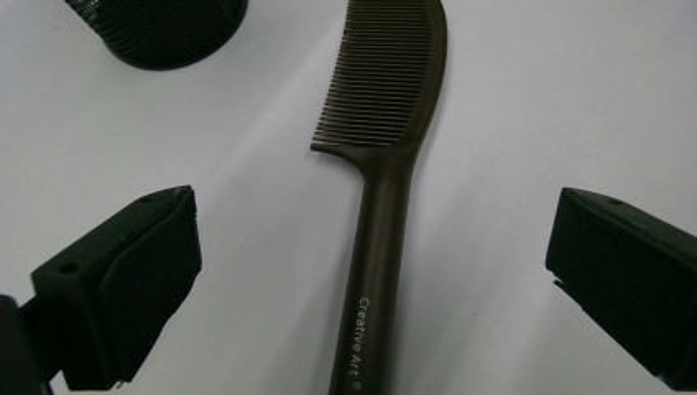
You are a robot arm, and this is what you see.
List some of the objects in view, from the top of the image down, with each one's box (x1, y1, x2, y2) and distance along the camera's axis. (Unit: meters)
black mesh cup: [66, 0, 248, 69], 0.164 m
dark brown comb: [311, 0, 447, 395], 0.164 m

